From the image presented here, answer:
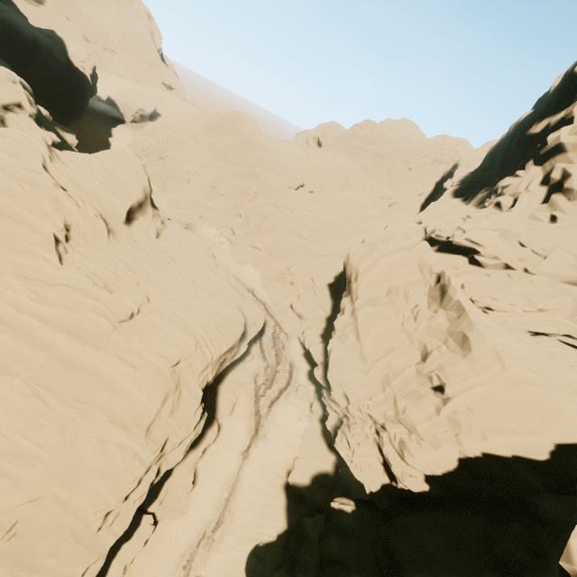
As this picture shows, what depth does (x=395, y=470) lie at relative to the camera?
54.6 ft

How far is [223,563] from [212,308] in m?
17.3

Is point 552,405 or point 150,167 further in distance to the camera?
point 150,167

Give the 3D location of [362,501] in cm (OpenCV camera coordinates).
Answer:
(484, 1388, 1878)

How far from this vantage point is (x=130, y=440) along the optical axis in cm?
1450

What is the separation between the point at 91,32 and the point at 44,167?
87624mm

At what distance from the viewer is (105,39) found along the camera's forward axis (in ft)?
250

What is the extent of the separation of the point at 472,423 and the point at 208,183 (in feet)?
151

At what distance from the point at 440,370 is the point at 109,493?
1809 centimetres

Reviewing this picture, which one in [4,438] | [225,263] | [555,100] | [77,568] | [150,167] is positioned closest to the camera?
[4,438]

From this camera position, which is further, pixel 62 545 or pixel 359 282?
pixel 359 282

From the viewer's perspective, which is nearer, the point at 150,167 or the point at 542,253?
the point at 542,253

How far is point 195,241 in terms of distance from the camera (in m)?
28.5

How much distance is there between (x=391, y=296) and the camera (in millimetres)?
20734

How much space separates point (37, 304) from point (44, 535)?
1059cm

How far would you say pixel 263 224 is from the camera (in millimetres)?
39812

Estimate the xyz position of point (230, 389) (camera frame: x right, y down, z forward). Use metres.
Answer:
(-5.28, 9.14, 26.22)

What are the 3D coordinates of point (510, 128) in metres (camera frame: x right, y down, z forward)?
(16.43, -11.83, 21.33)

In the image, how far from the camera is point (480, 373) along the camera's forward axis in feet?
48.7

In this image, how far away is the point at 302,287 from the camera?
36.5 metres

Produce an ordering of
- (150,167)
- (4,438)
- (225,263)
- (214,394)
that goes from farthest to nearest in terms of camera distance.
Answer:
(150,167), (225,263), (214,394), (4,438)

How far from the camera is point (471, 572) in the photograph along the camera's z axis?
11.6 meters

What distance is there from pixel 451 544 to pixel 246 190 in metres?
43.1
